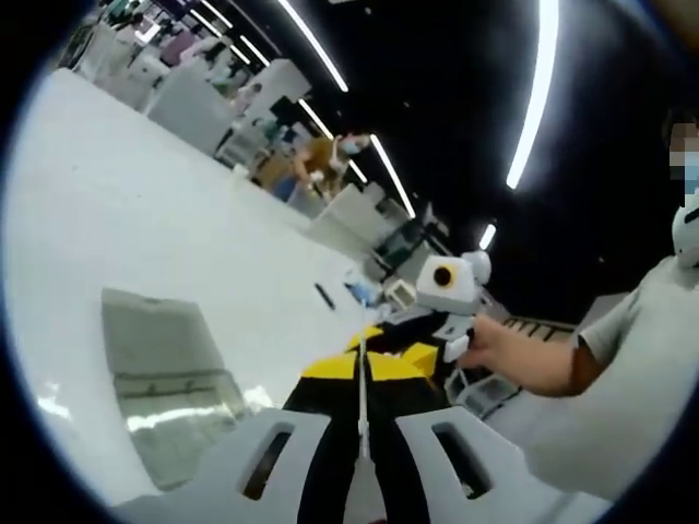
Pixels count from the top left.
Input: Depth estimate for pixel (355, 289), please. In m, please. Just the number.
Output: 1.13
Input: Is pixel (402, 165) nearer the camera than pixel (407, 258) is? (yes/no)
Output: No.
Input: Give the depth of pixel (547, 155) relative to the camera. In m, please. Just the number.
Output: 1.89
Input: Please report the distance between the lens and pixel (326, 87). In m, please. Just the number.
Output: 4.34
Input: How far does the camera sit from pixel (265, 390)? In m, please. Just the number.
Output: 0.31
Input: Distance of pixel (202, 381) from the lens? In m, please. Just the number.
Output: 0.21
